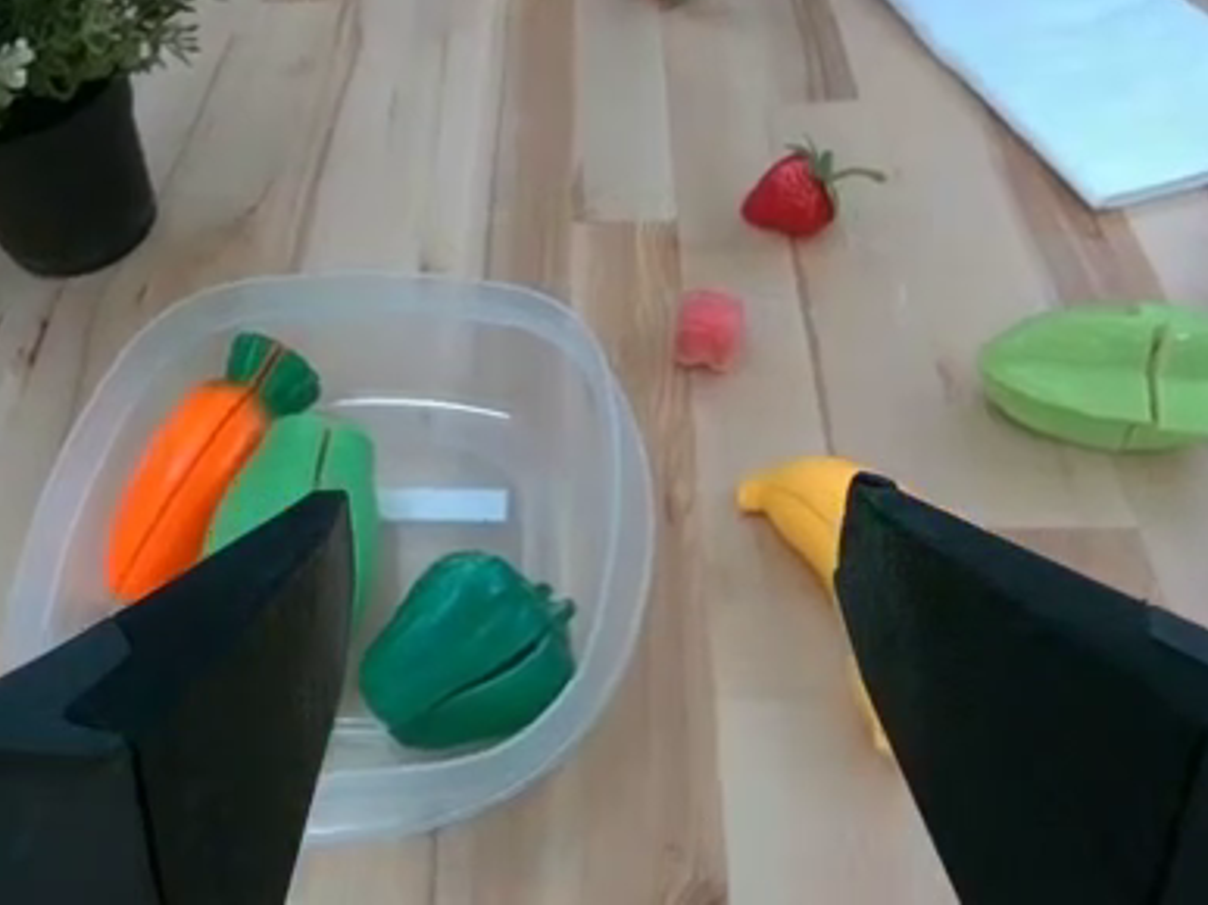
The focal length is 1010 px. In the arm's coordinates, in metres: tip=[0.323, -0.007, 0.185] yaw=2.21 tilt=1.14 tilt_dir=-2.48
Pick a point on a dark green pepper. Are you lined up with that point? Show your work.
Dark green pepper: at (466, 669)
Going straight down, the gripper lands: below the image
Offset right in the image: about -0.026 m
Offset up in the image: about 0.060 m
Image right, in the arm's axes = (cos(yaw), sin(yaw)) = (cos(2.21), sin(2.21)) = (-0.597, 0.803)
Image up, in the arm's axes = (-sin(yaw), cos(yaw)) = (-0.803, -0.597)
Move = offset right * image right + offset up * image up = -0.026 * (-0.597, 0.803) + 0.060 * (-0.803, -0.597) = (-0.033, -0.057) m
New position = tip + move = (0.323, -0.007) + (-0.033, -0.057) = (0.290, -0.064) m
Distance to move = sqrt((-0.033)^2 + (-0.057)^2) = 0.066 m
Lined up (within 0.02 m)? 0.066 >= 0.02, so no
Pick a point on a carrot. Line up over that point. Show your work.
Carrot: at (210, 435)
Going straight down, the gripper lands: below the image
Offset right in the image: about -0.105 m
Offset up in the image: about 0.138 m
Image right, in the arm's axes = (cos(yaw), sin(yaw)) = (cos(2.21), sin(2.21)) = (-0.597, 0.803)
Image up, in the arm's axes = (-sin(yaw), cos(yaw)) = (-0.803, -0.597)
Move = offset right * image right + offset up * image up = -0.105 * (-0.597, 0.803) + 0.138 * (-0.803, -0.597) = (-0.048, -0.167) m
New position = tip + move = (0.323, -0.007) + (-0.048, -0.167) = (0.275, -0.174) m
Distance to move = sqrt((-0.048)^2 + (-0.167)^2) = 0.174 m
Lined up before moving (within 0.02 m)? 0.174 >= 0.02, so no
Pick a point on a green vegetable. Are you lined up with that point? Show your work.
Green vegetable: at (1119, 376)
Going straight down, the gripper lands: below the image
Offset right in the image: about 0.175 m
Offset up in the image: about 0.150 m
Image right, in the arm's axes = (cos(yaw), sin(yaw)) = (cos(2.21), sin(2.21)) = (-0.597, 0.803)
Image up, in the arm's axes = (-sin(yaw), cos(yaw)) = (-0.803, -0.597)
Move = offset right * image right + offset up * image up = 0.175 * (-0.597, 0.803) + 0.150 * (-0.803, -0.597) = (-0.225, 0.051) m
New position = tip + move = (0.323, -0.007) + (-0.225, 0.051) = (0.098, 0.044) m
Distance to move = sqrt((-0.225)^2 + 0.051^2) = 0.231 m
Lined up (within 0.02 m)? 0.231 >= 0.02, so no
